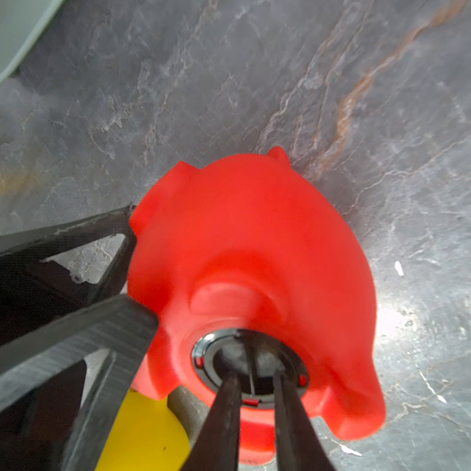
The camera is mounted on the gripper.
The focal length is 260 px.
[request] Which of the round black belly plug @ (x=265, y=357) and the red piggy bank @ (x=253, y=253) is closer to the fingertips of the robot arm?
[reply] The round black belly plug.
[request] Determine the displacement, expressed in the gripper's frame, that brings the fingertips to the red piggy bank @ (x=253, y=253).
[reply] Left by 1 mm, then up by 45 mm, then forward by 11 mm.
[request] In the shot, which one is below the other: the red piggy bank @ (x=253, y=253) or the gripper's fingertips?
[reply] The gripper's fingertips.
